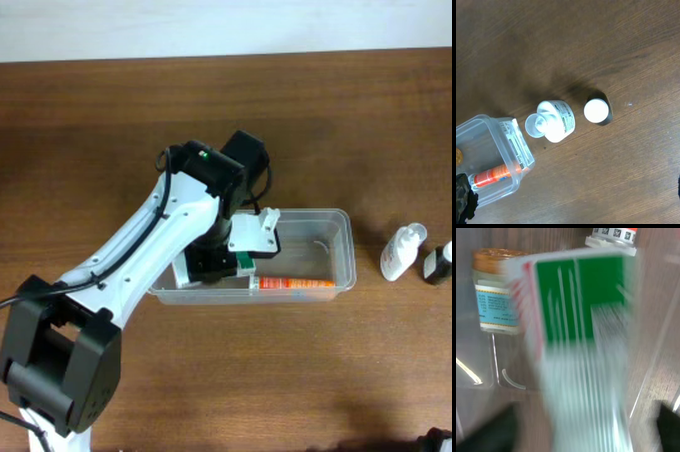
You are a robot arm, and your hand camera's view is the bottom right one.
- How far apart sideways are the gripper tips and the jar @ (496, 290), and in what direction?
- left 0.056 m
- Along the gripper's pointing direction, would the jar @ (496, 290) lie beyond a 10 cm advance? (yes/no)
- no
